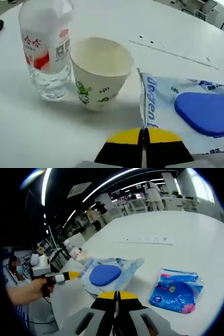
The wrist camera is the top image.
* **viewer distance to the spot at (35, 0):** 0.098 m
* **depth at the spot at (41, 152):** 0.144 m
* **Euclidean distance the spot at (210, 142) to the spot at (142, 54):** 0.241 m
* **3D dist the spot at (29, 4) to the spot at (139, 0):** 0.728 m
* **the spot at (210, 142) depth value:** 0.121 m
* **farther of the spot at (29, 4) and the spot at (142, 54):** the spot at (142, 54)
